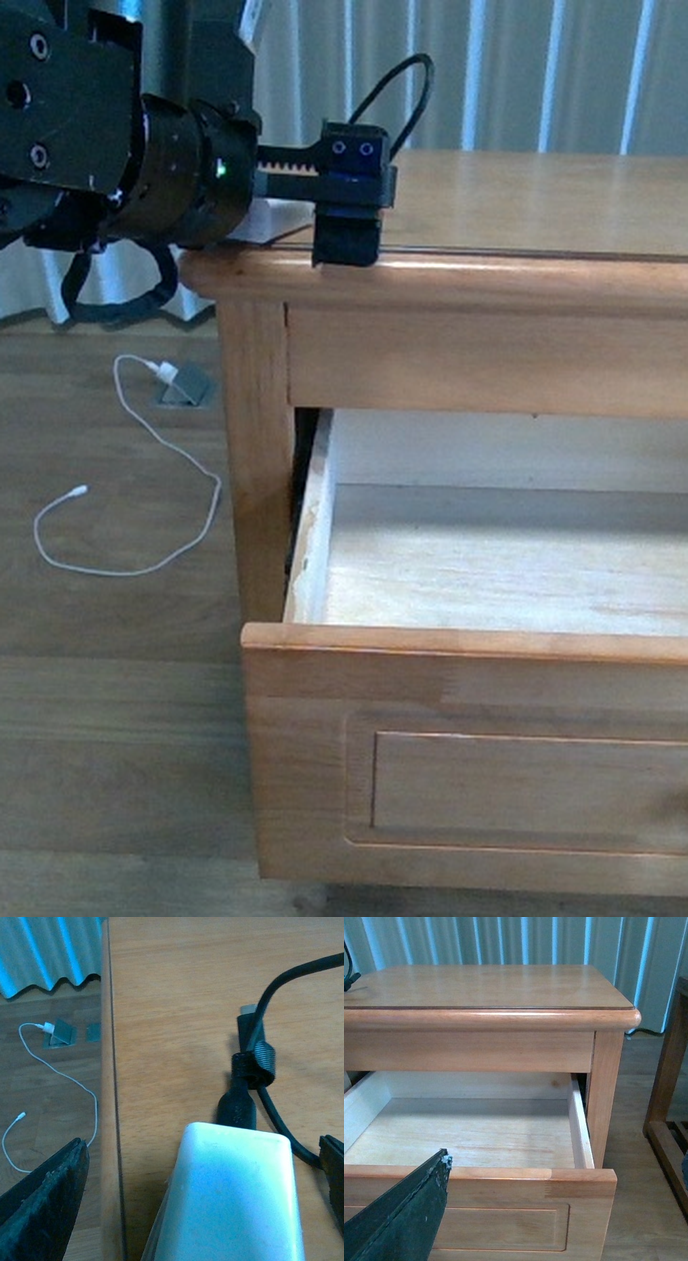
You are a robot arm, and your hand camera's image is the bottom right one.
Q1. How far must the jaws travel forward to reach the level of the pulled-out drawer near x=487, y=1173, in cm?
A1. Approx. 10.2 cm

Q2. The pulled-out drawer near x=487, y=1173, left or right of the fingertips, and how much, in cm?
A2. Left by 5.2 cm

